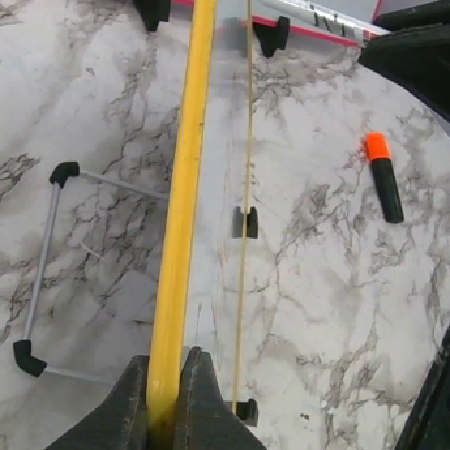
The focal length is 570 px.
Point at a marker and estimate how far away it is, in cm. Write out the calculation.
Pixel: (376, 141)
Opposite edges: (373, 133), (395, 223)
Size in pixels = √((395 − 373)² + (223 − 133)²) = 93 px
Real size ≈ 10.9 cm
Depth = focal length × real size / size in pixels = 570 × 10.9 / 93 = 66.8 cm
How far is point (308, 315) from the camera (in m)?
0.50
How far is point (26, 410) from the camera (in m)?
0.34
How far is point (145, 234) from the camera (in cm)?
43.0
